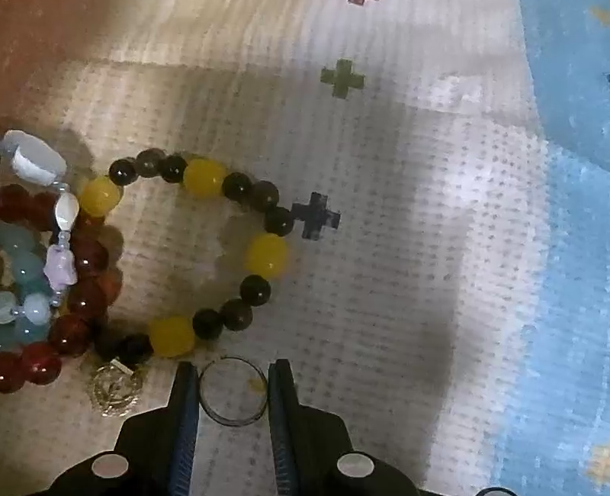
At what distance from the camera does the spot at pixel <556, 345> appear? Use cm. 14.7 cm.
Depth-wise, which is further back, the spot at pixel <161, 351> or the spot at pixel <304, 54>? The spot at pixel <304, 54>.
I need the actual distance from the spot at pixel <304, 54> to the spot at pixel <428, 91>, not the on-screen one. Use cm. 5.0 cm.
